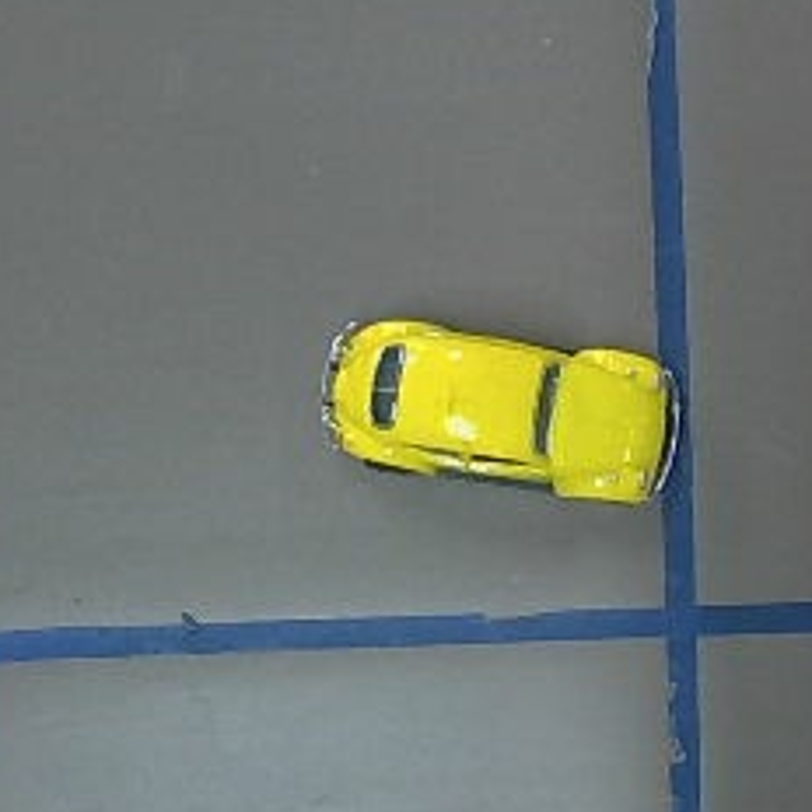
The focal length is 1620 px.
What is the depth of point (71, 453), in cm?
53.2
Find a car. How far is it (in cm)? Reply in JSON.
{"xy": [421, 397], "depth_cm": 49.9}
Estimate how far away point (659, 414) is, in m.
0.507
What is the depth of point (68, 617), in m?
0.533
